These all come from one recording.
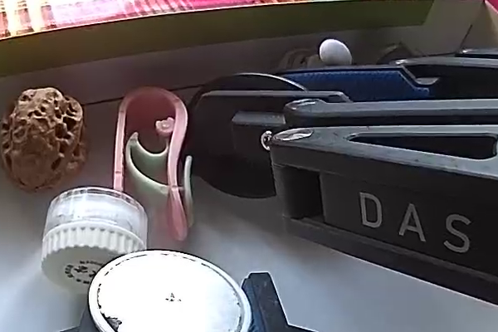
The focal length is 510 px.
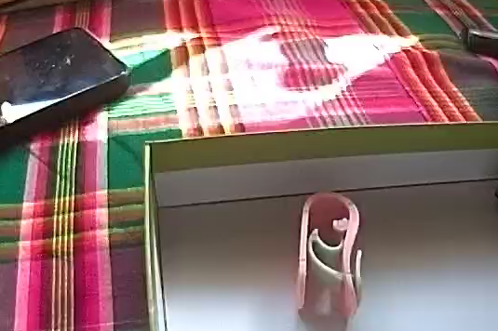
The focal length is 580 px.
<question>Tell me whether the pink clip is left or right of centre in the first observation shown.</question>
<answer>left</answer>
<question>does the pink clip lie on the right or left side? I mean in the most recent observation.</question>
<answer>right</answer>
